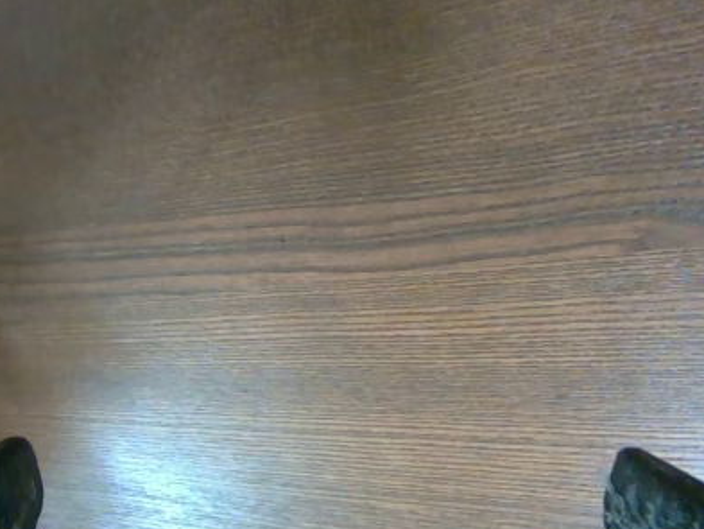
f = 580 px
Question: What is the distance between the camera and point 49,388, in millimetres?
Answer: about 325 millimetres

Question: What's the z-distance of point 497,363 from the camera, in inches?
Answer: about 9.2 inches

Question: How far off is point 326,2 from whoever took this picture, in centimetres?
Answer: about 24.3 centimetres

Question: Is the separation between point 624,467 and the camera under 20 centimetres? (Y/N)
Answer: Y

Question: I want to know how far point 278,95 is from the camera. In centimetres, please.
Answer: about 25.5 centimetres

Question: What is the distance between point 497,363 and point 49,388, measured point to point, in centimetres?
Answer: about 25.0 centimetres

